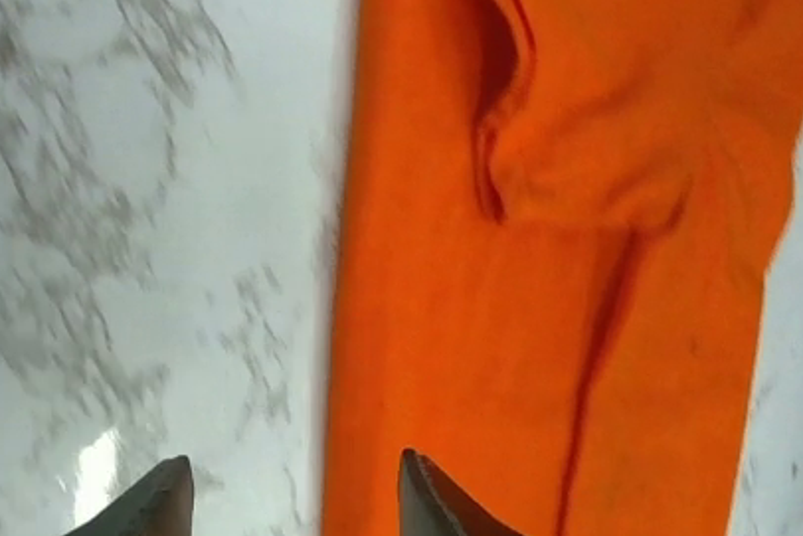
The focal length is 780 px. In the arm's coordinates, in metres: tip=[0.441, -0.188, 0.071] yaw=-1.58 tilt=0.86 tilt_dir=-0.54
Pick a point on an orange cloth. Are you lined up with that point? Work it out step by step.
Orange cloth: pixel (586, 84)
Where the gripper would land if it went straight down: (180, 421)
Offset right in the image ≈ 0.123 m
Offset up in the image ≈ 0.091 m
Image right, in the arm's axes = (cos(yaw), sin(yaw)) = (cos(-1.58), sin(-1.58)) = (-0.009, -1.000)
Image up, in the arm's axes = (-sin(yaw), cos(yaw)) = (1.000, -0.009)
Move = offset right · image right + offset up · image up = 0.123 · (-0.009, -1.000) + 0.091 · (1.000, -0.009) = (0.090, -0.124) m
Target = tip + move = (0.441, -0.188) + (0.090, -0.124) = (0.531, -0.312) m
Length of the move = √(0.090² + (-0.124)²) = 0.153 m
Lined up (within 0.02 m)? 0.153 ≥ 0.02, so no
